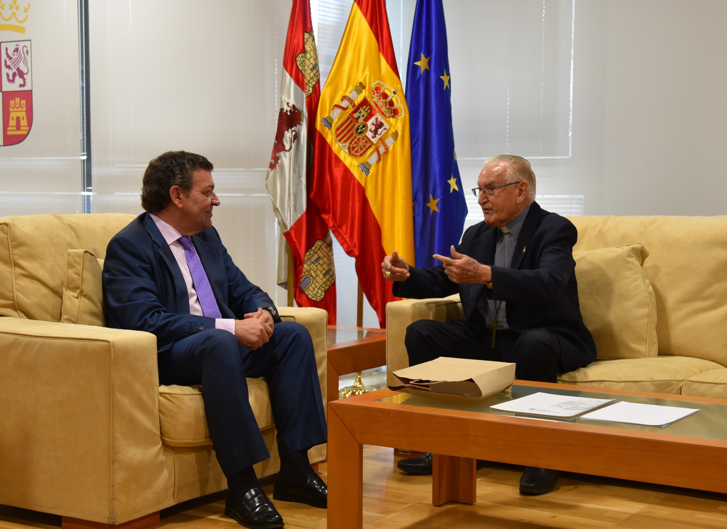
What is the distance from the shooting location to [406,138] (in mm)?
3839

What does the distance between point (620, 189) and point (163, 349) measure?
2350 mm

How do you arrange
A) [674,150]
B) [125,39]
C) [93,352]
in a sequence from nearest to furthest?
[93,352] < [674,150] < [125,39]

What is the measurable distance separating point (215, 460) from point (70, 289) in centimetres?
66

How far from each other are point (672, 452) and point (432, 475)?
1.02 meters

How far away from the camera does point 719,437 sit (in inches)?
62.4

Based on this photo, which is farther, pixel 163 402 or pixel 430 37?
pixel 430 37

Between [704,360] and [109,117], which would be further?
[109,117]

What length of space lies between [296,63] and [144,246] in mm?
1752

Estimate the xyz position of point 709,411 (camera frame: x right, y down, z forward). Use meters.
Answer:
(0.77, 0.33, 1.83)

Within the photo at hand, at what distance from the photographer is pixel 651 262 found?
2.99 meters

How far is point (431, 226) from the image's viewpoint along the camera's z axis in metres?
3.84

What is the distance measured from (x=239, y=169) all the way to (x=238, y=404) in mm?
2378

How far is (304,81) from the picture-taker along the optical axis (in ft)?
12.7

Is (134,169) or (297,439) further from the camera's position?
(134,169)

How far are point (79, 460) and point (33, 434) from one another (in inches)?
6.5

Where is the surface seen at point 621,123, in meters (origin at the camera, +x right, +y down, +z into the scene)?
(1.18, -0.64, 3.76)

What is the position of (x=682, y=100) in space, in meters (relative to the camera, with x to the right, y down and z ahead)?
(1.40, -0.72, 3.61)

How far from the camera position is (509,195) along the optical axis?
2808mm

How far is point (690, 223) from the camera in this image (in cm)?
297

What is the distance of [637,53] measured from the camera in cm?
371

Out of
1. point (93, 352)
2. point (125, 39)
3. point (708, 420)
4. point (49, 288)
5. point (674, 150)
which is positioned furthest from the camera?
point (125, 39)

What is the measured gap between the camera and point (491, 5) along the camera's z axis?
13.5ft
